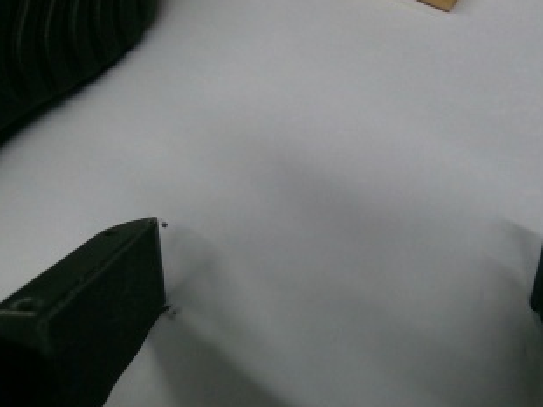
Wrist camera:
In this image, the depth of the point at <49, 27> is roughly 12.3 cm.
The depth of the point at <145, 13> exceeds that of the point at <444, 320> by 5.3 cm.
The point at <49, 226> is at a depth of 10.2 cm.
